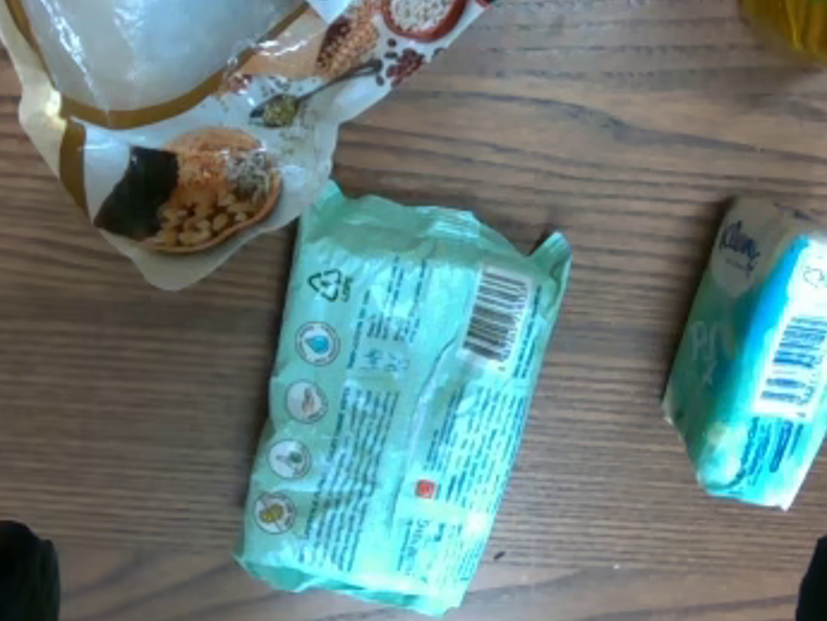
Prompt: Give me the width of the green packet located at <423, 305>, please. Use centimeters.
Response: ~7.4 cm

